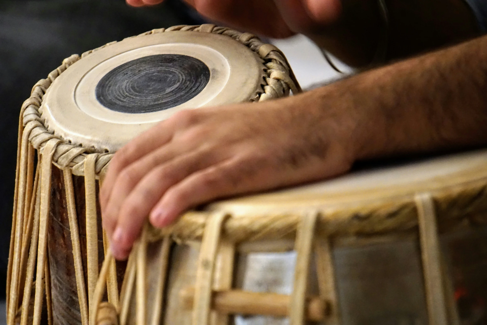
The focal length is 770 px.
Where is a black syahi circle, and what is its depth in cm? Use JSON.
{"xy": [153, 83], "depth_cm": 53.2}
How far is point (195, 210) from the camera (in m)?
0.36
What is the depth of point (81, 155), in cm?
46.6
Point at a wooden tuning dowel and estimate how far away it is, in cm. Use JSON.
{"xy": [257, 303], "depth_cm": 34.6}
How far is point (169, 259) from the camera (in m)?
0.37
